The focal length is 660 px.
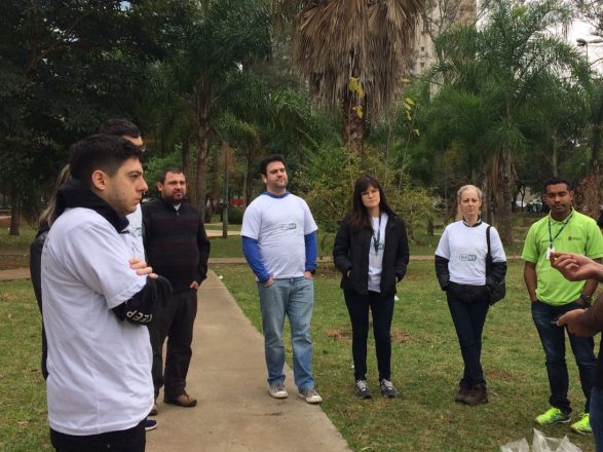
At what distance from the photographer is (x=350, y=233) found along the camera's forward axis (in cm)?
570

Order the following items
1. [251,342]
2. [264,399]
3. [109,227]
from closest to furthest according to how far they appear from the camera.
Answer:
[109,227] → [264,399] → [251,342]

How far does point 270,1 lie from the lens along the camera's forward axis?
14247 millimetres

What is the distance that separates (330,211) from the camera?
47.5 ft

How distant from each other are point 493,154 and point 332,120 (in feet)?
30.7

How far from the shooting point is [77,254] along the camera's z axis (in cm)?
231

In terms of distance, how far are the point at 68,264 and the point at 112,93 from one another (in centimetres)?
1382

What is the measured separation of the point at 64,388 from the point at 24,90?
13.6m

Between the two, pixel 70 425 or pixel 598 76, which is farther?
pixel 598 76

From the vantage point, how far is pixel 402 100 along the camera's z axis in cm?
1460

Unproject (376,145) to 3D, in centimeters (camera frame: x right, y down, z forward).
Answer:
(260, -279, 2260)

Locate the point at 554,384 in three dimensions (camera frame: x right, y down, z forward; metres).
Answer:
(1.94, 1.22, 5.01)

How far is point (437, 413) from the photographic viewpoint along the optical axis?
5.29 meters

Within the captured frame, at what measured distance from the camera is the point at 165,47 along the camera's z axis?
53.9ft

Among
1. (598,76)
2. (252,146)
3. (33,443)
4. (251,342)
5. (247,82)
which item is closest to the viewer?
(33,443)

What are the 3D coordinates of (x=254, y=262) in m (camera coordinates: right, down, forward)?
(-0.38, 0.30, 5.46)

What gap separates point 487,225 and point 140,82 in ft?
38.6

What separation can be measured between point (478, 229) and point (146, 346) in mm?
3609

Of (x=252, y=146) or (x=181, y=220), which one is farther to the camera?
(x=252, y=146)

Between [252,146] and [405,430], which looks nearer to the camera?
[405,430]

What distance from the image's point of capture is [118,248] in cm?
236

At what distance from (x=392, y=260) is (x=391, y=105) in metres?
8.97

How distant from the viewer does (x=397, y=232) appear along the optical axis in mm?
5657
